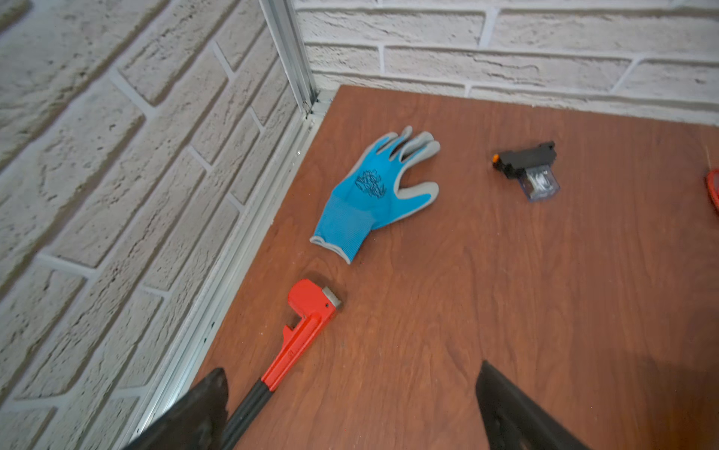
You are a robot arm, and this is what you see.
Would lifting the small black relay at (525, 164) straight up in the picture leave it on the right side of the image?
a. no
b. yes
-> b.
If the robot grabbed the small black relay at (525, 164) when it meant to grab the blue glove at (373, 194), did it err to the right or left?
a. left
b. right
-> b.
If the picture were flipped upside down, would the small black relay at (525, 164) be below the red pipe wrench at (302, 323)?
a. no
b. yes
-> b.
